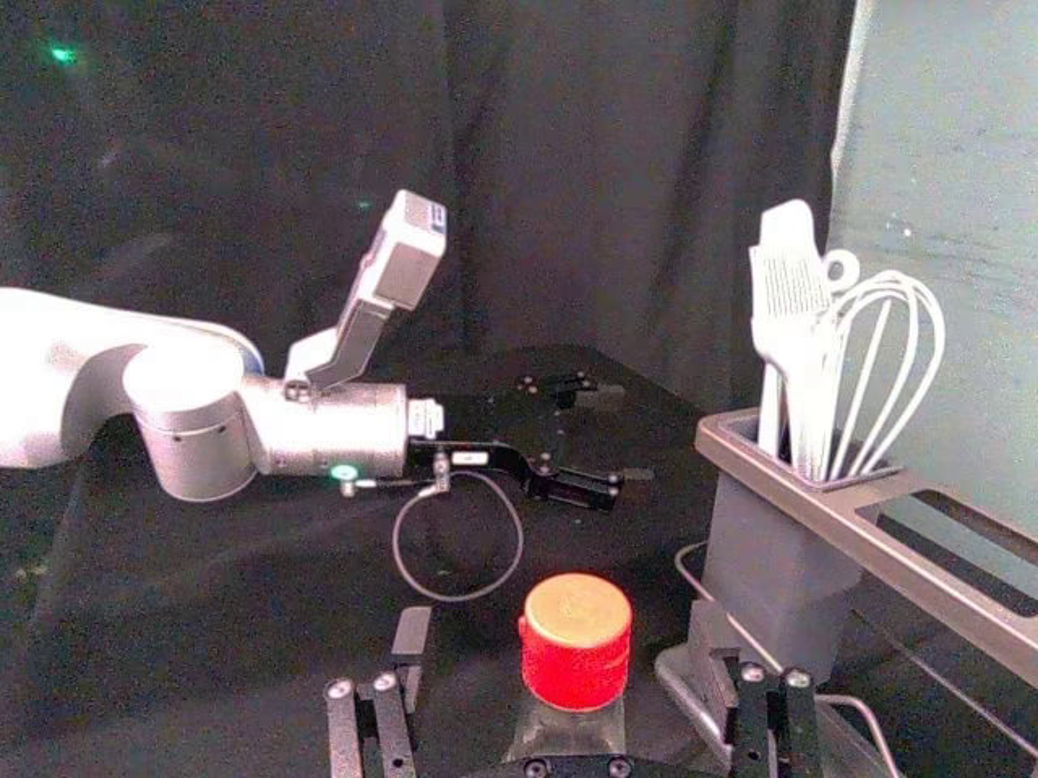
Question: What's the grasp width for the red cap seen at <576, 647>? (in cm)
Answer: 2.9 centimeters

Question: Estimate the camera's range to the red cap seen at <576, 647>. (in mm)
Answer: 159 millimeters

